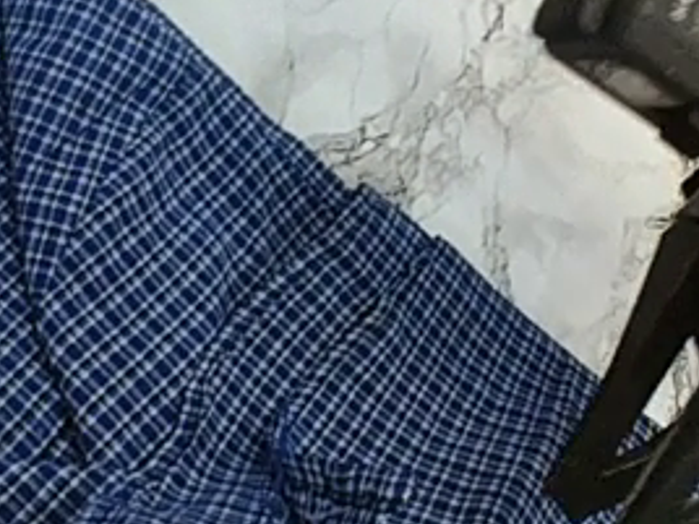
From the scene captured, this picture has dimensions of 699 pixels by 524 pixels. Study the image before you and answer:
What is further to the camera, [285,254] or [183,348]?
[285,254]

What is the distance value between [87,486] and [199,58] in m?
0.141

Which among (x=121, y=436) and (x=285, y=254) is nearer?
(x=121, y=436)

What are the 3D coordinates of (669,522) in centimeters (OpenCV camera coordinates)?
(7.2, 5.9, 18.4)

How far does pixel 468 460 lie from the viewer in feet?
0.814

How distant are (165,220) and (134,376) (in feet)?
0.161

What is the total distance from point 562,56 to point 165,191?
0.408 ft

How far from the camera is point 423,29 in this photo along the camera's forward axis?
35.3cm

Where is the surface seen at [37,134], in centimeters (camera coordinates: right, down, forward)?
(-8.6, -3.5, 23.1)

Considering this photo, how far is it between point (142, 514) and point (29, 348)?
67 millimetres

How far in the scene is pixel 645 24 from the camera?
0.524ft

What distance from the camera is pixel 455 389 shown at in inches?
10.48

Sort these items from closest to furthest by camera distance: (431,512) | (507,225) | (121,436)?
(121,436) < (431,512) < (507,225)

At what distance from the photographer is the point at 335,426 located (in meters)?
0.245

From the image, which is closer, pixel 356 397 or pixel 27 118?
pixel 27 118

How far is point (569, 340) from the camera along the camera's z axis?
32.3 cm

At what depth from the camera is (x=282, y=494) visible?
0.214 m

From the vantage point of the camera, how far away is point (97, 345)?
22.1 cm

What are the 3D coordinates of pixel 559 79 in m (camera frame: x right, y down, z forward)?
(0.095, -0.082, 0.385)

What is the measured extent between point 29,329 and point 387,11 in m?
0.199

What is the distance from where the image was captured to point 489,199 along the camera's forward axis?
331 mm

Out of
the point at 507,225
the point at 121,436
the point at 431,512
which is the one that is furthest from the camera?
the point at 507,225

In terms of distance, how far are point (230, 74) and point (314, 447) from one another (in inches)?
5.22
